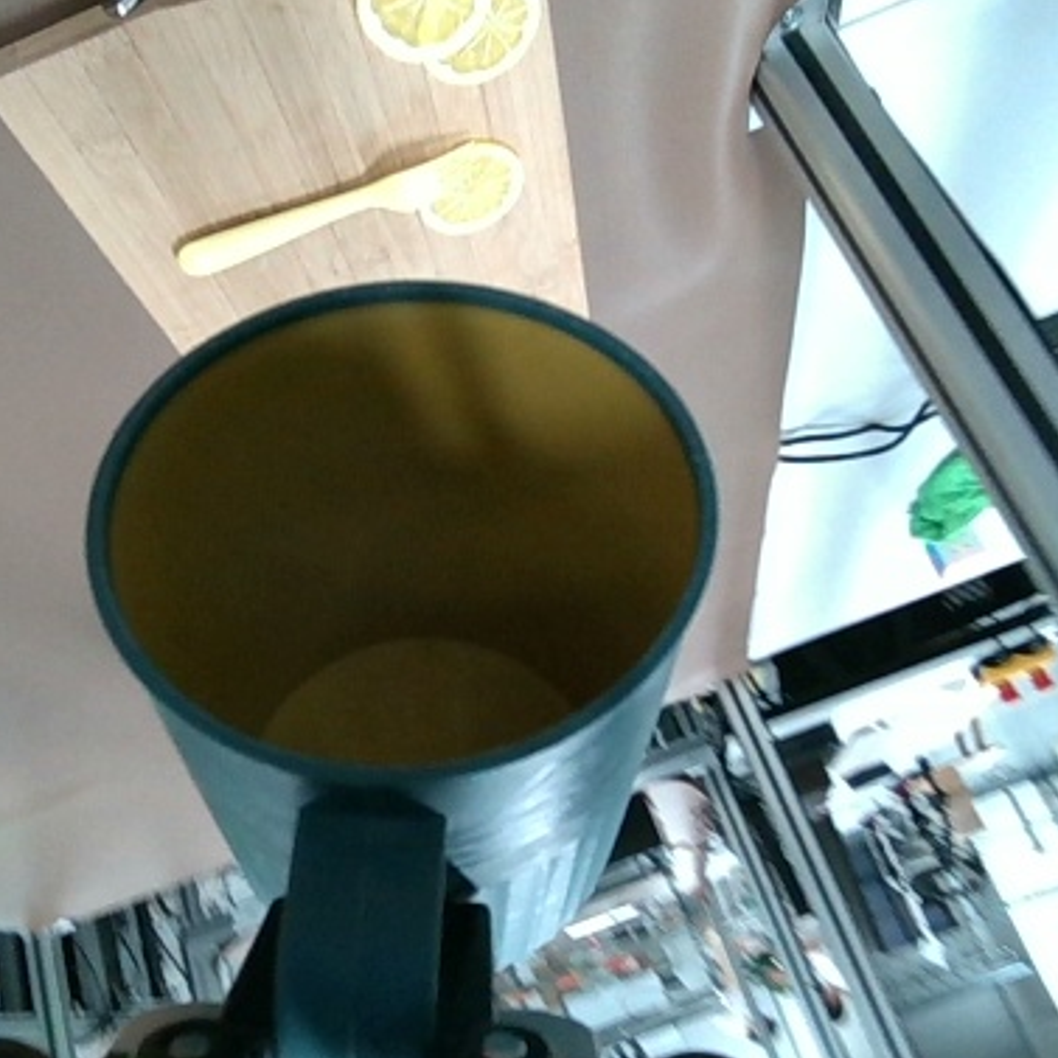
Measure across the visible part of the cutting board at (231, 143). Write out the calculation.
Real size ≈ 25.0 cm
Endpoints: (42, 168), (560, 100)
Size in the image = √((560 - 42)² + (168 - 100)²) = 522 px
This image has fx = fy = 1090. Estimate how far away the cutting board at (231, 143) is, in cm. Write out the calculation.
Depth = focal length · real size / size in the image = 1090 · 25.0 / 522 = 52.2 cm
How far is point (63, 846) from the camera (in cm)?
136.6
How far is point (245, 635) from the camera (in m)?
0.188
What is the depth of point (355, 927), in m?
0.116
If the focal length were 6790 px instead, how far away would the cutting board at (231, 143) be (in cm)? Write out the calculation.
Depth = focal length · real size / size in the image = 6790 · 25.0 / 522 = 325.2 cm
